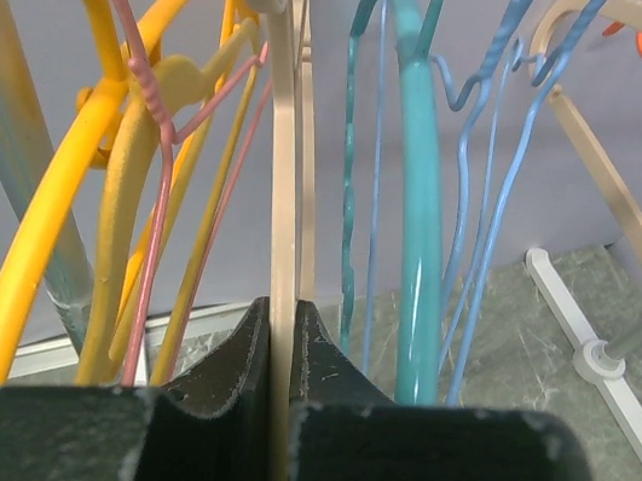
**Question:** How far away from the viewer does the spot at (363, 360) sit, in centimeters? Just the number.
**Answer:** 60.2

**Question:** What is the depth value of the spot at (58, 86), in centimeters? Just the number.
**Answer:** 33.6

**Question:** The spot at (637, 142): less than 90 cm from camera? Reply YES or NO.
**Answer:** YES

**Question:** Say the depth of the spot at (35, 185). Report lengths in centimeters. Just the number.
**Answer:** 16.5

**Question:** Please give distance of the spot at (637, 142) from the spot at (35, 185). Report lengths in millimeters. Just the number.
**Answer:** 679

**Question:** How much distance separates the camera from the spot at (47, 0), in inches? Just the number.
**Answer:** 11.5

